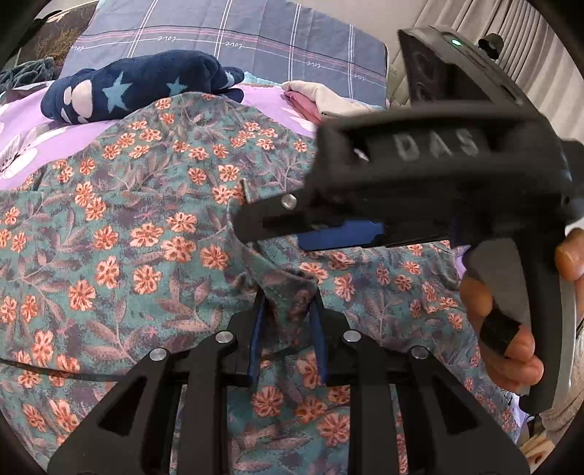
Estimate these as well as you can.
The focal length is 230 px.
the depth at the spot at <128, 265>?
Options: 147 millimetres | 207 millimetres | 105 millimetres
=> 105 millimetres
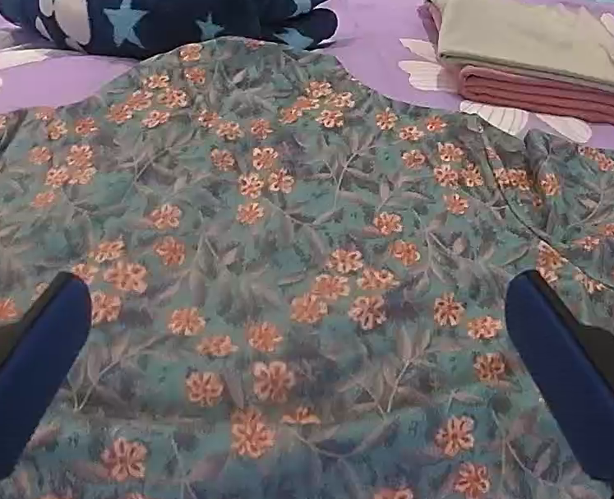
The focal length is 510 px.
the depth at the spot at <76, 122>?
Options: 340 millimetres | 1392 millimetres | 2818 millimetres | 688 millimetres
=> 340 millimetres
